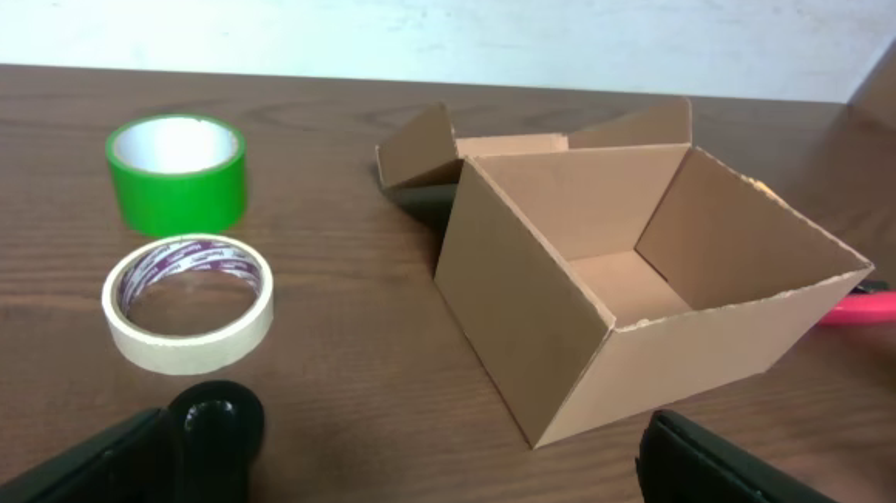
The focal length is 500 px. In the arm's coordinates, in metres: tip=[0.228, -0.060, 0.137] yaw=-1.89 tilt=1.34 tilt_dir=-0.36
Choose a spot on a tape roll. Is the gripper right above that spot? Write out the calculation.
Tape roll: pixel (196, 252)
Going straight down, the gripper lands: below the picture
Offset right in the picture ≈ -0.111 m
Offset up in the picture ≈ 0.195 m
Picture right, in the arm's axes = (cos(yaw), sin(yaw)) = (cos(-1.89), sin(-1.89)) = (-0.314, -0.949)
Picture up, in the arm's axes = (-sin(yaw), cos(yaw)) = (0.949, -0.314)
Move = offset right × picture right + offset up × picture up = -0.111 × (-0.314, -0.949) + 0.195 × (0.949, -0.314) = (0.220, 0.044) m
Goal = tip + move = (0.228, -0.060) + (0.220, 0.044) = (0.448, -0.016) m
Length of the move = √(0.220² + 0.044²) = 0.224 m
Lined up (within 0.02 m)? 0.224 ≥ 0.02, so no
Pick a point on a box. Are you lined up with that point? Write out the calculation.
Box: pixel (637, 276)
Going straight down, the gripper lands: below the picture
Offset right in the picture ≈ 0.208 m
Offset up in the picture ≈ 0.244 m
Picture right, in the arm's axes = (cos(yaw), sin(yaw)) = (cos(-1.89), sin(-1.89)) = (-0.314, -0.949)
Picture up, in the arm's axes = (-sin(yaw), cos(yaw)) = (0.949, -0.314)
Move = offset right × picture right + offset up × picture up = 0.208 × (-0.314, -0.949) + 0.244 × (0.949, -0.314) = (0.166, -0.274) m
Goal = tip + move = (0.228, -0.060) + (0.166, -0.274) = (0.394, -0.334) m
Length of the move = √(0.166² + (-0.274)²) = 0.320 m
Lined up (within 0.02 m)? 0.320 ≥ 0.02, so no
